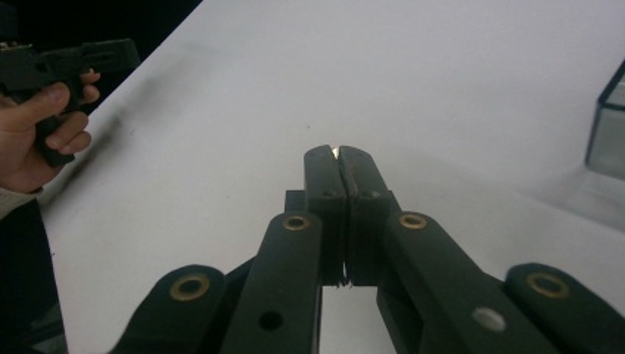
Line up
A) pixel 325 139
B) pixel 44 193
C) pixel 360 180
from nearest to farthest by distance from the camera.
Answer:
pixel 360 180, pixel 325 139, pixel 44 193

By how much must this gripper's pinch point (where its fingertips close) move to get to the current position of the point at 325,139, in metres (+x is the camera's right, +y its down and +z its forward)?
(-0.001, -0.030, 0.087)

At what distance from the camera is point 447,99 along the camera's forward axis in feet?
0.56

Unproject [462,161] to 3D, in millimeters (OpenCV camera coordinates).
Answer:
(70, -7, 149)

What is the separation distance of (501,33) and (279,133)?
0.480 feet

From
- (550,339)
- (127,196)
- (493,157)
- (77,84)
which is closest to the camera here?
(550,339)

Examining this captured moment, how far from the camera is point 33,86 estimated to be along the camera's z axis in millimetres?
269

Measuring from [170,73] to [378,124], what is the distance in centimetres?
30.4

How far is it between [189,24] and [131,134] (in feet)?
0.68

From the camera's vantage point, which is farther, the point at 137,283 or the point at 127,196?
the point at 127,196

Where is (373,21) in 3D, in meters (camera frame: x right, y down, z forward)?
(0.047, -0.118, 0.244)

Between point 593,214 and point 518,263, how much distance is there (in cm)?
3.1

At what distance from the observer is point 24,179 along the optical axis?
315 millimetres

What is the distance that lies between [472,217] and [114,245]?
249 millimetres

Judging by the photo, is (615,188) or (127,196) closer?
(615,188)

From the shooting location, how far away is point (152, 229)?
0.23m

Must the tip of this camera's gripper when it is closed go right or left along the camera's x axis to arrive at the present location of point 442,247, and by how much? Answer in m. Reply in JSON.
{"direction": "right", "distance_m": 0.018}

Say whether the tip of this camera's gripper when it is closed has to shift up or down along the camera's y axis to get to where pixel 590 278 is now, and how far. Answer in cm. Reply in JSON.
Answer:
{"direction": "down", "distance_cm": 2.7}

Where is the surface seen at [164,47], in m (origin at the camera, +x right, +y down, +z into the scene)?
(-0.210, -0.183, 0.453)

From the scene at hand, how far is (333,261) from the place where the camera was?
0.09 meters

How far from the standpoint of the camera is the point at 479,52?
179 mm

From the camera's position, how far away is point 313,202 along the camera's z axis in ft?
0.27

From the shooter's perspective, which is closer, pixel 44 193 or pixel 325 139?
pixel 325 139

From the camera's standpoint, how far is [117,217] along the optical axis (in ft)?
0.87

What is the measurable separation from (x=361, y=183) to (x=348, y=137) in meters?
0.10

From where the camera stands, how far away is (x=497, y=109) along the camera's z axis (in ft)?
0.51

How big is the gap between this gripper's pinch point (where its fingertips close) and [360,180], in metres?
0.02
